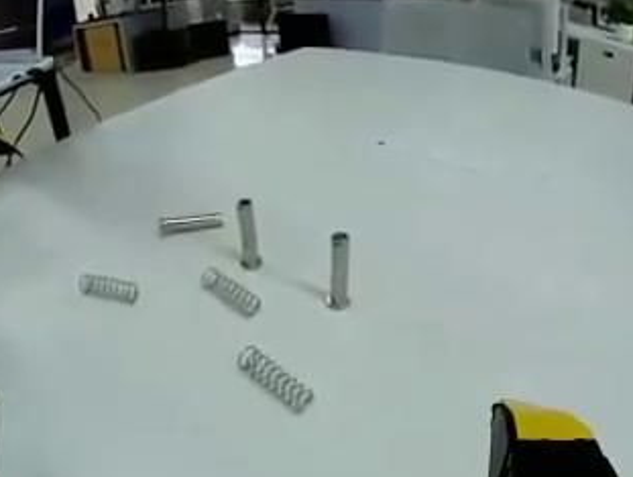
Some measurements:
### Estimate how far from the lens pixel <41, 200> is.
452 millimetres.

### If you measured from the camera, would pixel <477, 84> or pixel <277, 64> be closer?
Pixel <477, 84>.

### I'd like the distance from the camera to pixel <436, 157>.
526 millimetres.

